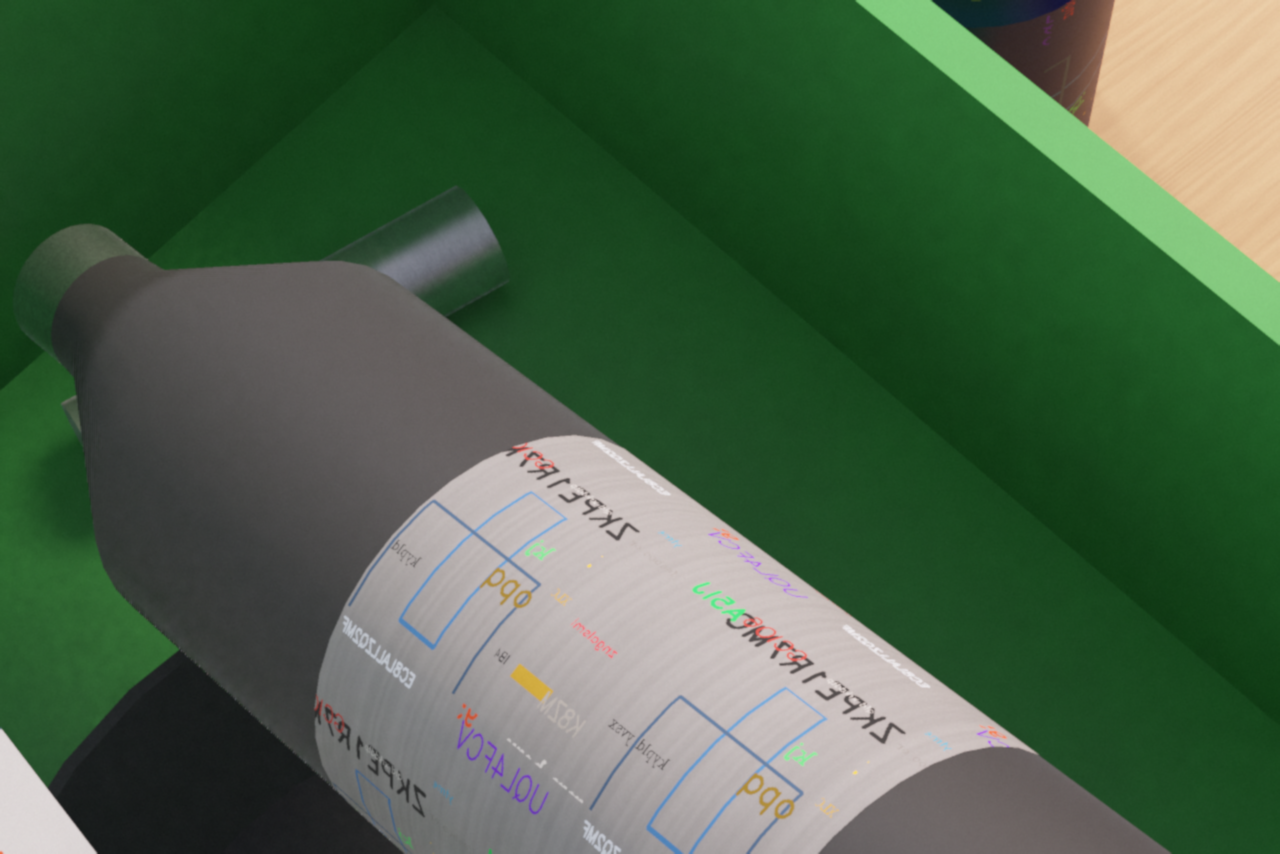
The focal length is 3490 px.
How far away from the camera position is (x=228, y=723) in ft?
2.531

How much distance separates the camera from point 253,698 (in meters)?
0.683

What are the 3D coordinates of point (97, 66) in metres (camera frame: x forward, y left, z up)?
(0.787, 0.123, 0.081)

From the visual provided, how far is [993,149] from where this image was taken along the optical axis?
709 millimetres

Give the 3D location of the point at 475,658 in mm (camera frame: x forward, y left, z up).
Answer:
(631, 30, -42)

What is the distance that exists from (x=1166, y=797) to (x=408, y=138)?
0.252m

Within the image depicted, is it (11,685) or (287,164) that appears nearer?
(11,685)

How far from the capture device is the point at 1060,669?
826 mm

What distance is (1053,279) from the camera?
0.733 meters

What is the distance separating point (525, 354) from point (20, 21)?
16.8 cm

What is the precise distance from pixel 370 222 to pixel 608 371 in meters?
0.073

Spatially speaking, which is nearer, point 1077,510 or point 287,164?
point 1077,510

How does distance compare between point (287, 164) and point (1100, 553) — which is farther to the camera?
point (287, 164)

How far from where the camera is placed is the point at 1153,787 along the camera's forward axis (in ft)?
2.671

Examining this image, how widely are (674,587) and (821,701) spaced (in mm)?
40

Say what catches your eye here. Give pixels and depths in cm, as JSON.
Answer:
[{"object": "bottle", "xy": [492, 590], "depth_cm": 63.6}]

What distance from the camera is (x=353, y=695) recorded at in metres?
0.650

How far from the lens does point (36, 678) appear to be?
0.830 m
